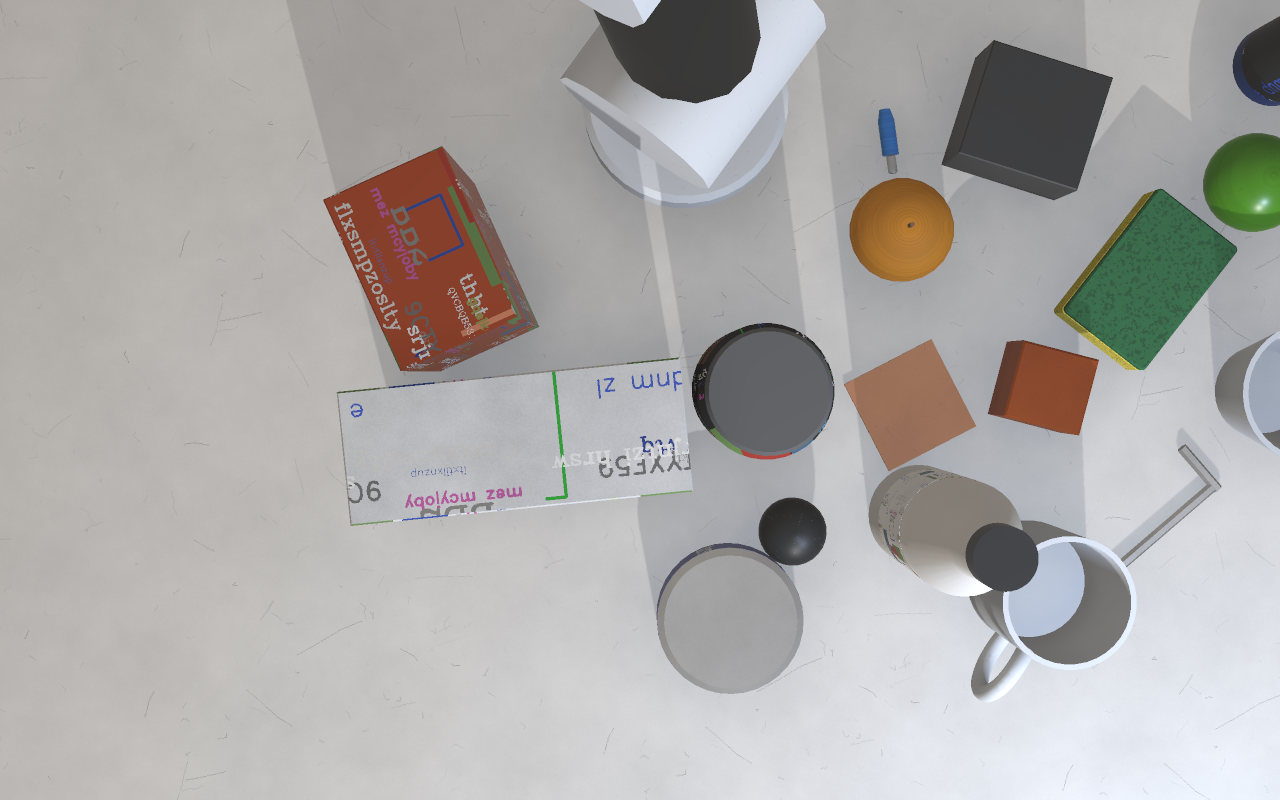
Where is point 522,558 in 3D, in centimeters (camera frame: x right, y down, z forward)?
(-7.0, 9.5, 96.9)

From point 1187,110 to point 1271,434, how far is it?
0.199 metres

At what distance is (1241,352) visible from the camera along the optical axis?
0.938 m

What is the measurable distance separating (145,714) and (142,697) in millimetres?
10

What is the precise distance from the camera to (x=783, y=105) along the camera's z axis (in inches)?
36.63

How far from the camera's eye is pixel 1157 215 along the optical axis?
93.6cm

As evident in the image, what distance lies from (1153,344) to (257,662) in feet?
1.839

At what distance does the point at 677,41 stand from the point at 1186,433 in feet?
1.535

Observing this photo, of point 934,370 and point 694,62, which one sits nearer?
point 694,62

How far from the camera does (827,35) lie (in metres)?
0.964

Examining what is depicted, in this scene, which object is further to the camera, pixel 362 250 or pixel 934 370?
pixel 934 370

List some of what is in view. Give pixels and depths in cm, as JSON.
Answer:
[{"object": "box", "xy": [430, 263], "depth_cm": 80.6}, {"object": "sponge", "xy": [1145, 280], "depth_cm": 93.7}]

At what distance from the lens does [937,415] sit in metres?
0.964

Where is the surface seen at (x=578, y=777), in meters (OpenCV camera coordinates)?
(-0.037, 0.226, 0.971)

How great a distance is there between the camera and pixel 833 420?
967 mm

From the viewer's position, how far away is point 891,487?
92.5 centimetres

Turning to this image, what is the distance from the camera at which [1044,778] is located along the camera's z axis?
3.184ft

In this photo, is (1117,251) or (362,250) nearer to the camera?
(362,250)
